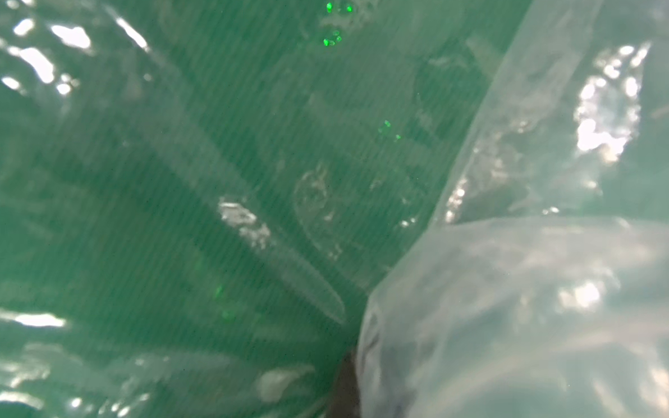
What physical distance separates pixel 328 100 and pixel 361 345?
5.9 cm

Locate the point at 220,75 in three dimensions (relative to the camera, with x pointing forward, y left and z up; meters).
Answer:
(0.076, 0.023, 0.026)

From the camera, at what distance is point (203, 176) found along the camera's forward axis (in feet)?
0.269

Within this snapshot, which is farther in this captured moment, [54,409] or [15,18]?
[54,409]

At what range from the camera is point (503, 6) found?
0.079 meters

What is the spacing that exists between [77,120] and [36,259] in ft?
0.097

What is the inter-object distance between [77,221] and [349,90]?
62 mm

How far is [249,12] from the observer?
0.242 feet

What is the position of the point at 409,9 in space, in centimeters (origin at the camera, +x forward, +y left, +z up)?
(7.6, -1.6, 4.0)

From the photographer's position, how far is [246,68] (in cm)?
7.6

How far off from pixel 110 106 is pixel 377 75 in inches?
2.12

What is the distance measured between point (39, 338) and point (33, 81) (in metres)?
0.052

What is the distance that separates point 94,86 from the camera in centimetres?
7.3

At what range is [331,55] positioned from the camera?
3.05 inches

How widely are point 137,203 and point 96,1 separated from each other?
0.037 meters

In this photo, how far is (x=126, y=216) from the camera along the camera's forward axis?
82 mm

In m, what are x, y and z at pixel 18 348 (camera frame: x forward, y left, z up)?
(0.088, 0.068, -0.028)

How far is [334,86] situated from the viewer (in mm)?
80

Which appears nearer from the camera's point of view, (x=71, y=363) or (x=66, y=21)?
(x=66, y=21)

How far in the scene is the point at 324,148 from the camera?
8.5cm
